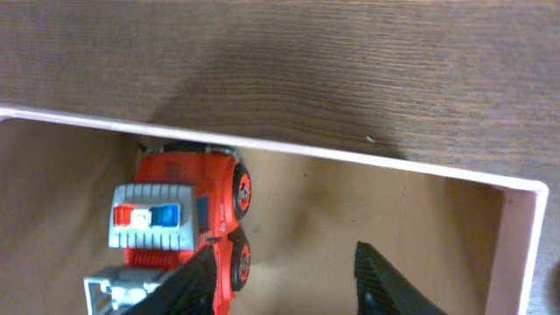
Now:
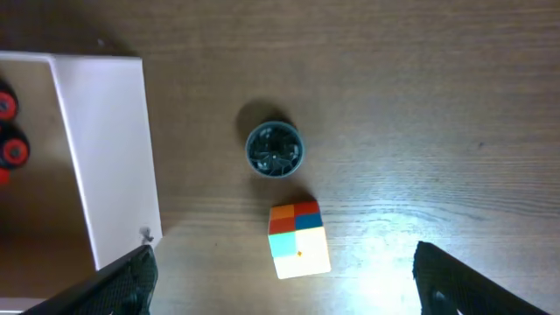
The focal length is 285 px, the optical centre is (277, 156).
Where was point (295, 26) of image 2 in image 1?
out of view
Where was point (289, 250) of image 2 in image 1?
out of view
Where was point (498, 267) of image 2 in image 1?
out of view
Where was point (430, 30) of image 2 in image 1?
out of view
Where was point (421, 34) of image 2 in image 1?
out of view
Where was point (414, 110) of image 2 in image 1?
out of view
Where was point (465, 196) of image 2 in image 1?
out of view
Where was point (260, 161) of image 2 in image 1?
out of view
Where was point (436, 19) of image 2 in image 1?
out of view
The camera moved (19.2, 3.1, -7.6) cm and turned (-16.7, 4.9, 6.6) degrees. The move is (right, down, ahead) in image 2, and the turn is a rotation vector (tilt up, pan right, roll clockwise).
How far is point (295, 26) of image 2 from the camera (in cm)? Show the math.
In image 1: out of view, so can't triangulate
Depth ≈ 24.3 cm
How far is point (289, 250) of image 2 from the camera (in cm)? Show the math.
In image 1: out of view, so can't triangulate
Depth ≈ 25.6 cm
